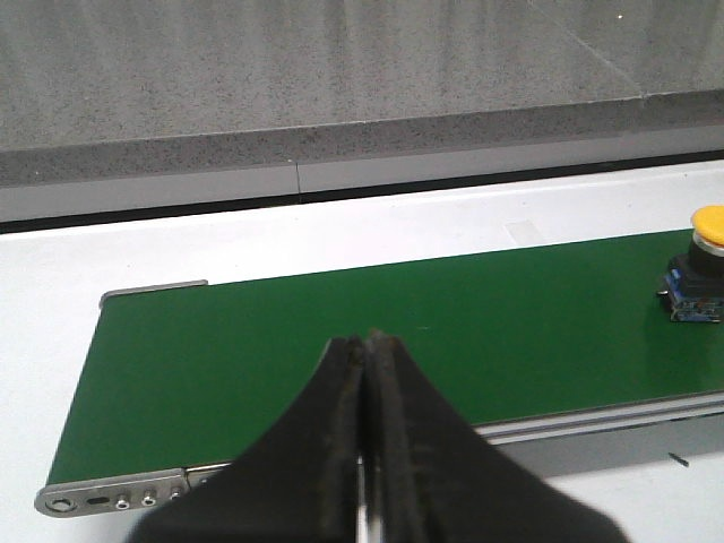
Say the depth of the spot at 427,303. 0.403 metres
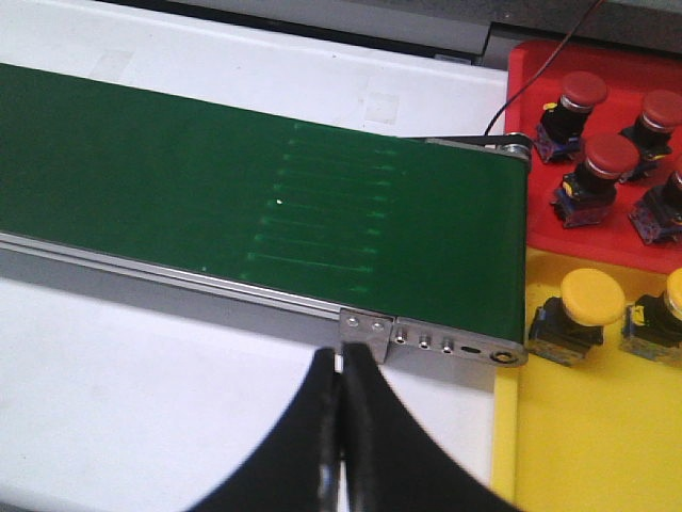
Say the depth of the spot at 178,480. 0.326 metres
